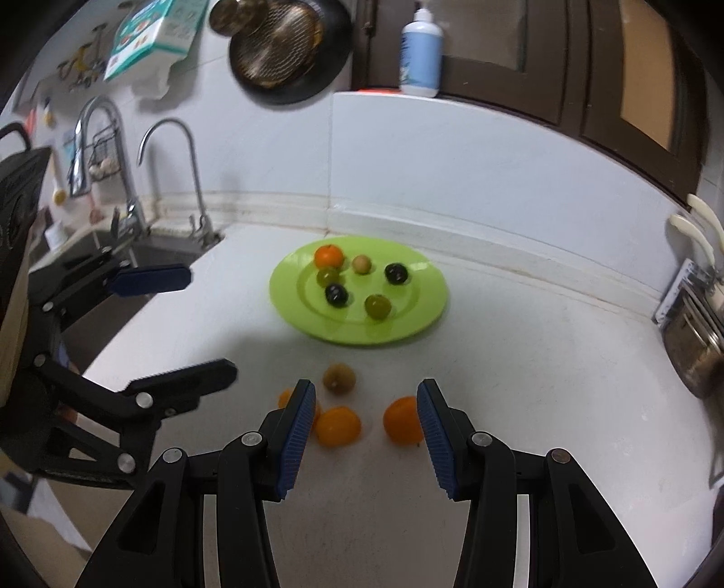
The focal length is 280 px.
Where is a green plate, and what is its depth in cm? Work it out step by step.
Pixel: (418, 301)
Edges: (270, 286), (447, 294)
Span in the image = √((447 - 270)² + (294 - 286)²) = 177 px
Physical span ≈ 21.5 cm
Depth = focal length × physical span / span in the image = 280 × 21.5 / 177 = 34.0 cm
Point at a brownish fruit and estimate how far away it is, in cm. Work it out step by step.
Pixel: (340, 378)
Edges: (323, 378), (355, 378)
Span in the image = 355 - 323 = 32 px
Physical span ≈ 2.8 cm
Depth = focal length × physical span / span in the image = 280 × 2.8 / 32 = 24.5 cm
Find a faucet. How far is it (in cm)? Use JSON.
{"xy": [204, 233], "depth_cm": 44.1}
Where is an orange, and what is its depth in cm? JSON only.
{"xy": [401, 421], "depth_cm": 19.2}
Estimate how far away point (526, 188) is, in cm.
34.7
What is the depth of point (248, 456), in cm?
6.9
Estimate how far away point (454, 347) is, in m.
0.29
